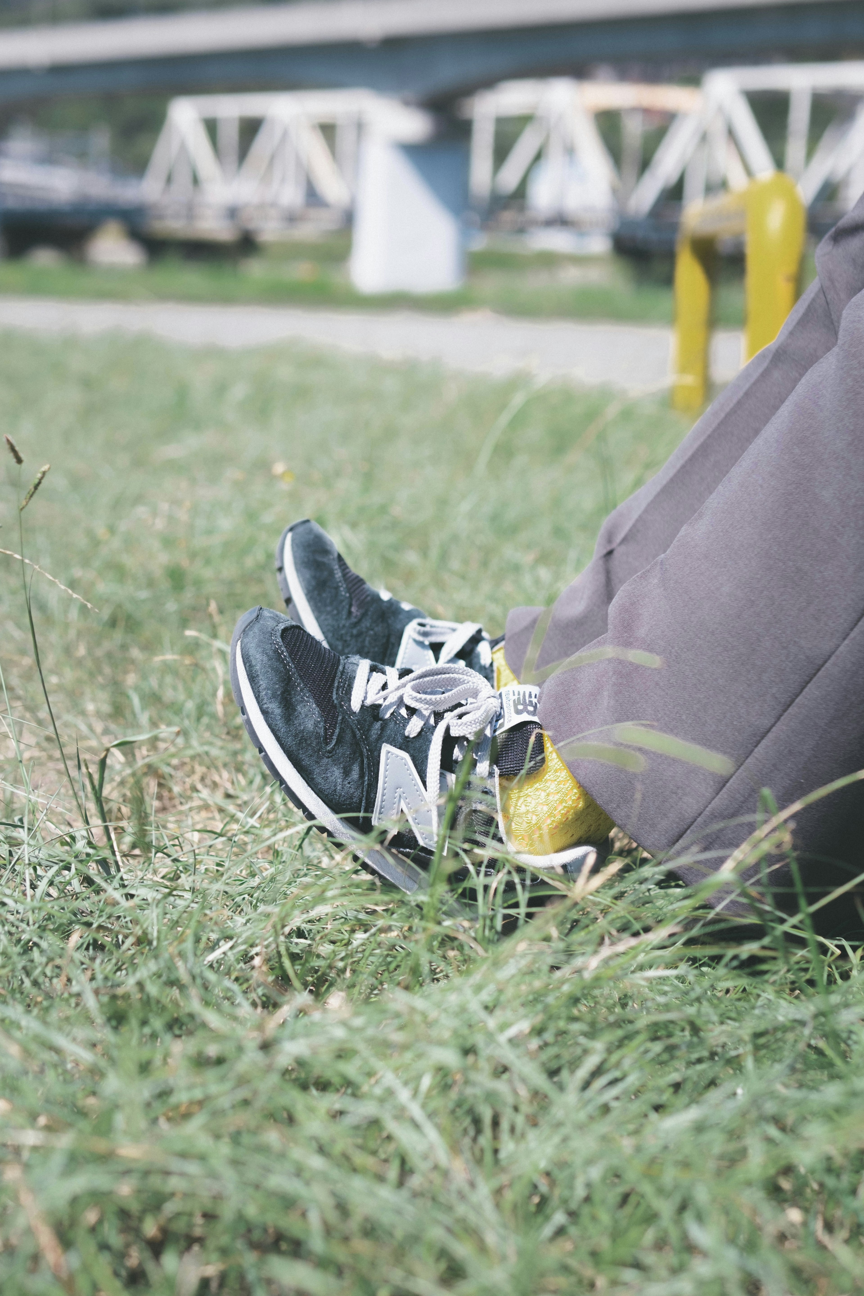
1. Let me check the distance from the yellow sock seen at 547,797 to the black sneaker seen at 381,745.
4.5 inches
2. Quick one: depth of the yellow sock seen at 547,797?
38.5 inches
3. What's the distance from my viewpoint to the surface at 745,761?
36.3 inches
